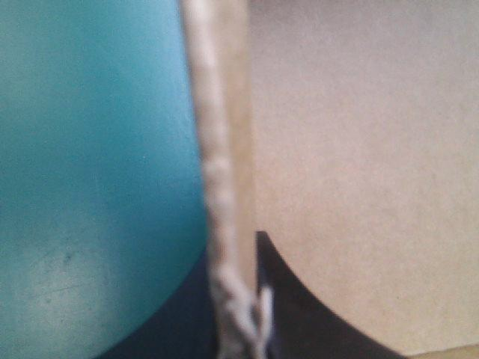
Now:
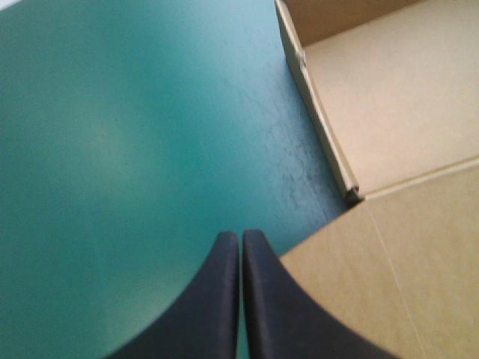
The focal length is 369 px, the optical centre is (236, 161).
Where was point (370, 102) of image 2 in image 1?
[317, 174]
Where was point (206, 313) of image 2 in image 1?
on the gripper
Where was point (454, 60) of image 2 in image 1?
[425, 146]
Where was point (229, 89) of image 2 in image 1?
[137, 104]
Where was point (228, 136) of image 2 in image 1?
[123, 173]
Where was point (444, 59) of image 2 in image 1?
[414, 141]
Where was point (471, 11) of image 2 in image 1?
[462, 87]
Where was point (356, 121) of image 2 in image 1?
[294, 196]
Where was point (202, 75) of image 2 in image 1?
[100, 71]
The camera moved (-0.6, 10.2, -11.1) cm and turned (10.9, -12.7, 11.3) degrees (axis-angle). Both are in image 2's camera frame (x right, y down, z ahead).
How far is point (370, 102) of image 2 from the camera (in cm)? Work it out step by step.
Same point in image 1: (317, 174)
Lens distortion: small
With the camera's turn undone = (317, 174) rotated by (-10.9, 12.7, -11.3) degrees = (420, 223)
Shift in y = 223 - 102 = 121 px
Pixels from centre = 223 - 161 = 62 px
Depth = (focal length * move down - pixels from centre * move ahead) / shift = (369 * 10.2 - 62 * (-11.1)) / 121 = (3763.8 - (-688.2)) / 121 = 4452 / 121 = 36.8 cm
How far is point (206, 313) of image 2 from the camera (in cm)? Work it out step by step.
Same point in image 1: it moves with the camera, so can't triangulate
Depth ~ 7.2 cm
